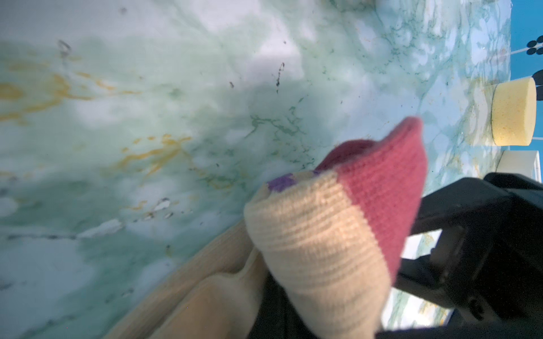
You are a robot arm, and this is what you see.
Q: Judging by depth only, is the surface at (194,37) nearer to the viewer than the surface at (358,16)? Reply YES or NO.
A: YES.
Q: Guess how far the surface at (144,180) is from the lens. (in cm) Just the number.
A: 6.8
Q: Estimate depth: the surface at (471,48). (in cm) Just the number.
A: 25.1
Q: Could you work out the distance between the surface at (284,119) and the surface at (144,180)? (in cm) Just the number.
A: 6.5
